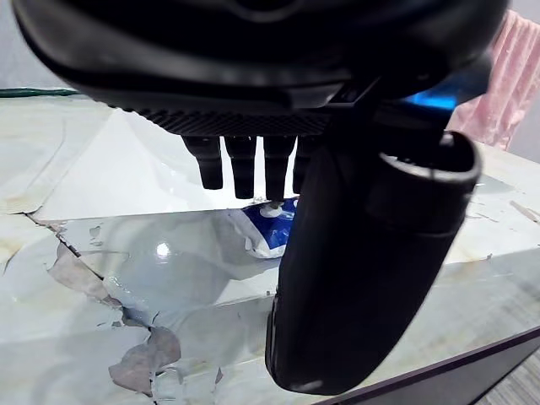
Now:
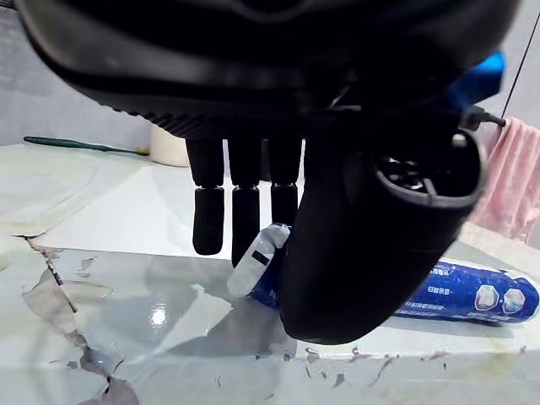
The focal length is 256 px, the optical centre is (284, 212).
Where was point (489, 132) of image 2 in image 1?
hidden
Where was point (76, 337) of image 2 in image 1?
[111, 300]
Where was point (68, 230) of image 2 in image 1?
[63, 200]
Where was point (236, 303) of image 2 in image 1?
[242, 250]
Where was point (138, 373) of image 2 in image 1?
[173, 320]
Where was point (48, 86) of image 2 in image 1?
out of view
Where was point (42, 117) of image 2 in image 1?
out of view
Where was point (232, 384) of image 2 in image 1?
[251, 315]
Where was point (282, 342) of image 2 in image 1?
hidden
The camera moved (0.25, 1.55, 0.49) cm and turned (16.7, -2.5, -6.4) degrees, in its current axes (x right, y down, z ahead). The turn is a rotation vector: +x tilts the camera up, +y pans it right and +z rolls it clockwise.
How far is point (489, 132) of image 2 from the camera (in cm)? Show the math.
Same point in image 1: hidden, so can't triangulate
Depth by eye ≈ 68.6 cm
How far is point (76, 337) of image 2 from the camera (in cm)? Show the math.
Same point in image 1: (111, 300)
Lens distortion: small
With the camera's turn undone = (111, 300) rotated by (-16.7, 2.5, 6.4) degrees = (89, 368)
Shift in y = 368 - 337 = 31 px
Pixels from centre = 368 - 212 = 156 px
Depth = (focal length · move down - pixels from centre · move ahead) / shift = (256 · 1.55 - 156 · 0.49) / 31 = (396.8 - 76.44) / 31 = 320.36 / 31 = 10.3 cm
